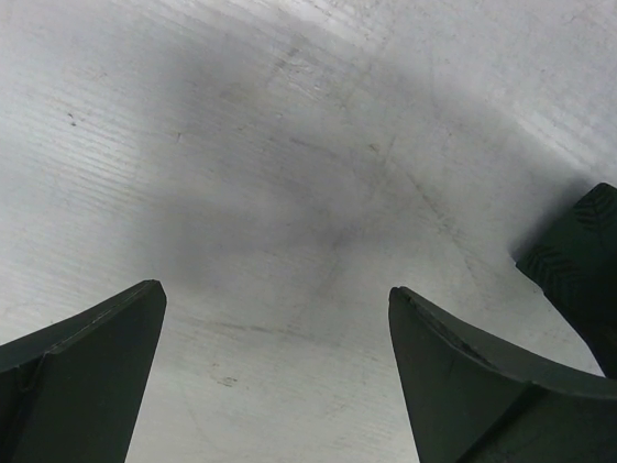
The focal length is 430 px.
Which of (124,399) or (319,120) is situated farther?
(319,120)

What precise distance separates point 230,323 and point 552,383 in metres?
0.149

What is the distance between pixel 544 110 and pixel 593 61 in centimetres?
2.4

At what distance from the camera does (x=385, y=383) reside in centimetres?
22.6

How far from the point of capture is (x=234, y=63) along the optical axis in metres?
0.155

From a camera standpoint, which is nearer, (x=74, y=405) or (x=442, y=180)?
(x=74, y=405)

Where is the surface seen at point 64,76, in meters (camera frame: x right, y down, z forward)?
(-0.086, -0.054, 0.148)

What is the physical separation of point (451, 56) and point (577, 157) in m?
0.075

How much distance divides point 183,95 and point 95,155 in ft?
0.133

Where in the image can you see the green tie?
(588, 251)

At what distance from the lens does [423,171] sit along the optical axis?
0.182 metres

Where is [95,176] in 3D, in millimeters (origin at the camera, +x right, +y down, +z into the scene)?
(-82, -21, 163)

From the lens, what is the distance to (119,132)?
0.158 m

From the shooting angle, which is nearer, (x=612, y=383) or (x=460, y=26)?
(x=612, y=383)

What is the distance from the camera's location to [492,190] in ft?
0.626

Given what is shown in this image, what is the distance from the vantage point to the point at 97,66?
0.487 feet

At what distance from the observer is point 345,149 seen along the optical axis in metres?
0.174

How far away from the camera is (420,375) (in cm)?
11.4
